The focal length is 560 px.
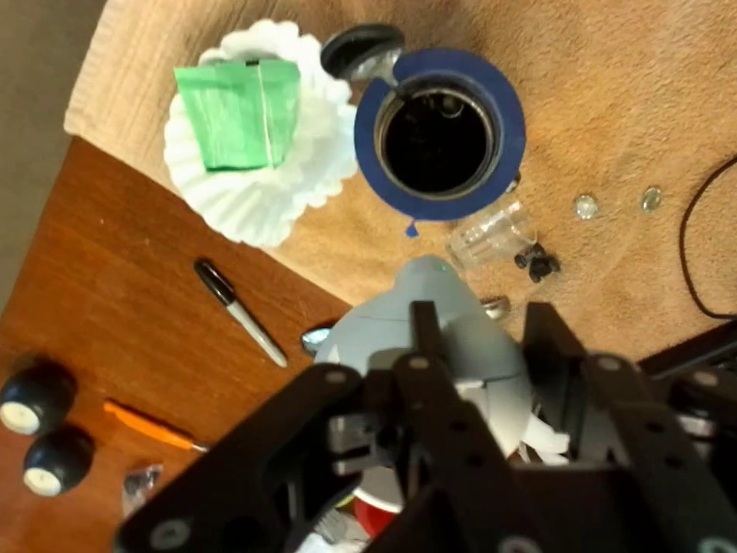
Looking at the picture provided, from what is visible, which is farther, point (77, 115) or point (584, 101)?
point (77, 115)

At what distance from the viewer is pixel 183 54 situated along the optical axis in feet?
1.433

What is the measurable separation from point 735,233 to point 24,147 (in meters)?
1.393

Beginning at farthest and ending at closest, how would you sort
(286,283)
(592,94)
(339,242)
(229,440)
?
1. (286,283)
2. (339,242)
3. (592,94)
4. (229,440)

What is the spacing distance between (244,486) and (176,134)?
1.252 ft

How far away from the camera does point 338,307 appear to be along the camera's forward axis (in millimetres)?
538

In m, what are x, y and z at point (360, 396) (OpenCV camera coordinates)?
(-0.002, 0.026, 0.120)

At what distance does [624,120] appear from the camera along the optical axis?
1.406ft

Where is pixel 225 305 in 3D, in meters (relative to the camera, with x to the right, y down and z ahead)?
(-0.136, 0.027, 0.536)

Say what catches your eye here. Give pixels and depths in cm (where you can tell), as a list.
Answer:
- marker (241, 310): 54.1 cm
- white remote (372, 329)

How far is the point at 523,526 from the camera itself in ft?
0.236

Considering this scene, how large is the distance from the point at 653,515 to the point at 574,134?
0.407 metres

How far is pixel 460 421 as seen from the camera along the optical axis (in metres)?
0.098

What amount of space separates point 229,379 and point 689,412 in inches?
20.74

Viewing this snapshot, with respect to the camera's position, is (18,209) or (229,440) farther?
(18,209)

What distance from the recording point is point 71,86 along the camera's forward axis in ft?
3.989

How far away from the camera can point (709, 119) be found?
421 mm

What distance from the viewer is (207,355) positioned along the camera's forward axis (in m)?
0.580
